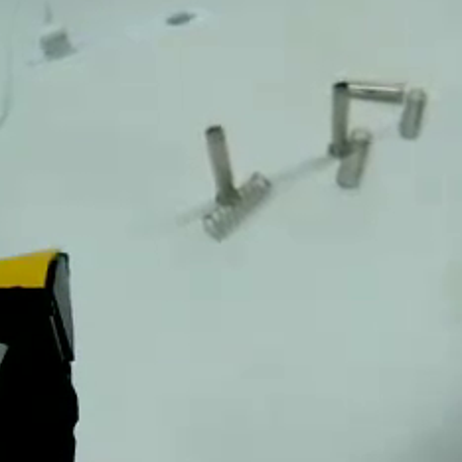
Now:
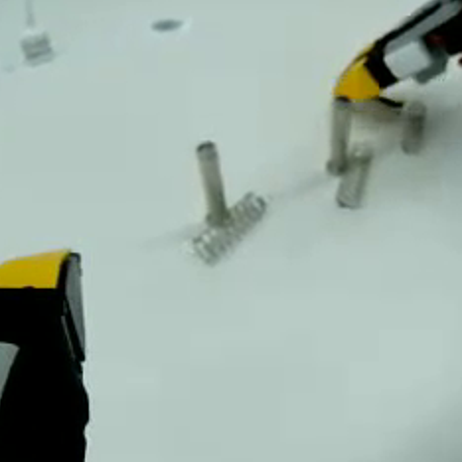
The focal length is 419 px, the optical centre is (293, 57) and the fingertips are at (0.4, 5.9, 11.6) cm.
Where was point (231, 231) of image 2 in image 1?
[238, 210]
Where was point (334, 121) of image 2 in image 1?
[335, 106]
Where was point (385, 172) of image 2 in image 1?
[385, 154]
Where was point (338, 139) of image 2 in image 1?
[338, 123]
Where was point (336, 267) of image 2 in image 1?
[336, 242]
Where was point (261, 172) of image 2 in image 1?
[267, 153]
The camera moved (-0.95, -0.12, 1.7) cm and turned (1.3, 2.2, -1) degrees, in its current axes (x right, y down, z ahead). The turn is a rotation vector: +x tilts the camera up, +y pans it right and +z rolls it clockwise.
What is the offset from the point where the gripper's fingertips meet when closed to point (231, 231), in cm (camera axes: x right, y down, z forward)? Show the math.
Match in image 1: (238, 210)
Lens distortion: too large to triangulate
Depth by eye ≈ 23.6 cm
Right of the camera ≈ -3.8 cm
Down from the camera ≈ 10.5 cm
From the fingertips = (right, down, depth) - fingertips = (-3.8, 10.5, 23.6) - (0.4, 5.9, 11.6) = (-4.2, 4.6, 12.0) cm
Between the fingers? no
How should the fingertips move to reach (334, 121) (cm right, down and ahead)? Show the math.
Match in image 1: (335, 106)
Lens distortion: small
With the camera's turn undone = (335, 106) rotated by (-1.3, -2.2, 1) degrees = (318, 116)
Parallax in x = 318 - 334 = -16 px
Pixels from centre = 318 - 293 = 25 px
Depth = (focal length * move right - pixels from centre * move ahead) / parallax = (419 * (-0.95) - 25 * 1.7) / (-16) = (-398.05 - 42.5) / (-16) = -440.55 / (-16) = 27.5 cm
Right of the camera = (x - centre x) * depth / focal length = (334 - 293) * 27.5 / 419 = 2.7 cm
Down from the camera = (y - centre y) * depth / focal length = (121 - 57) * 27.5 / 419 = 4.2 cm
From the fingertips = (right, down, depth) - fingertips = (2.7, 4.2, 27.5) - (0.4, 5.9, 11.6) = (2.3, -1.7, 15.9) cm
Between the fingers? no
